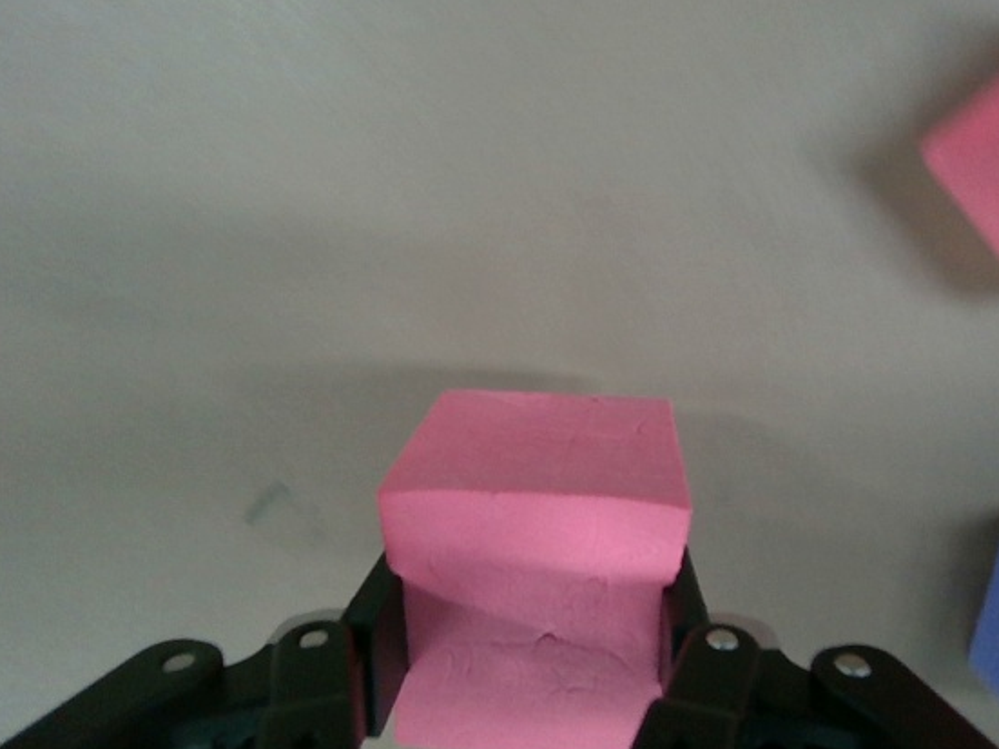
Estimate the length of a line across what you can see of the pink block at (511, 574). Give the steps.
Actual size ~ 5.4 cm
Edge pixels: (394, 568), (667, 582)
Size in the image = sqrt((667 - 394)**2 + (582 - 568)**2) = 273 px
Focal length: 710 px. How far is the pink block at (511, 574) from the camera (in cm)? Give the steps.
Distance from the camera = focal length * actual size / size in the image = 710 * 5.4 / 273 = 14.0 cm
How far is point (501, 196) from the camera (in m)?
0.220
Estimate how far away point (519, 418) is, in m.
0.166
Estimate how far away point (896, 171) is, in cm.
21.8
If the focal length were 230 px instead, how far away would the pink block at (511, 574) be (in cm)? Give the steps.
Distance from the camera = focal length * actual size / size in the image = 230 * 5.4 / 273 = 4.5 cm
